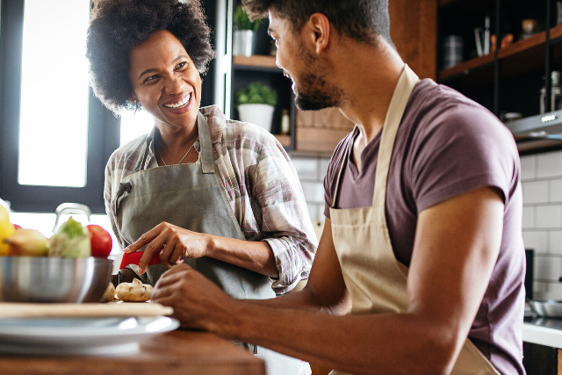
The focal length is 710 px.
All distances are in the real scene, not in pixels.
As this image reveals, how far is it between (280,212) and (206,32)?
2.24ft

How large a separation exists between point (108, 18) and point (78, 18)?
6.10 ft

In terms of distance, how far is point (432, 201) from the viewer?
3.29ft

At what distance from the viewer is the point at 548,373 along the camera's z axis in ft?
7.68

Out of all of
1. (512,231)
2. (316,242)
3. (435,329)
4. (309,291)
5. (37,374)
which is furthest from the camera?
(316,242)

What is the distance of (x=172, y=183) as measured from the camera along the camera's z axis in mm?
1793

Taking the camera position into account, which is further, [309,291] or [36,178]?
[36,178]

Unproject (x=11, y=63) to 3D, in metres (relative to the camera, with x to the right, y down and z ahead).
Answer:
(-1.35, -0.62, 3.60)

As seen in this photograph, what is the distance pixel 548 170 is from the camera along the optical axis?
3.25 metres

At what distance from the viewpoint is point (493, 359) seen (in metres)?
1.09

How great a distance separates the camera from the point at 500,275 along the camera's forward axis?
1.09 meters

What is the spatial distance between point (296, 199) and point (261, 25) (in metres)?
1.99

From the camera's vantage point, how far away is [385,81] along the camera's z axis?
1.27m

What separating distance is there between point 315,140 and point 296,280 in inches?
69.9

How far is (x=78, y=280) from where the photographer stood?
89 centimetres

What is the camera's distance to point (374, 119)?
130 centimetres

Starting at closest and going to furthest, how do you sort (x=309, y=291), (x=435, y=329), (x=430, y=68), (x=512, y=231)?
(x=435, y=329), (x=512, y=231), (x=309, y=291), (x=430, y=68)

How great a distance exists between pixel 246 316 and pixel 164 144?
1067 mm

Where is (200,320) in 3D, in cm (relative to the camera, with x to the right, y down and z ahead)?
(-11, 18, 96)

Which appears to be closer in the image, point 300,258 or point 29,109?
point 300,258

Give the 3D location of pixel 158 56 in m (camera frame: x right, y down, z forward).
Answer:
(-0.32, -0.34, 1.89)

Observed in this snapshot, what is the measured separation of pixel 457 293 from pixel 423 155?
234 mm

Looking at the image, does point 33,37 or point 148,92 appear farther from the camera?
point 33,37
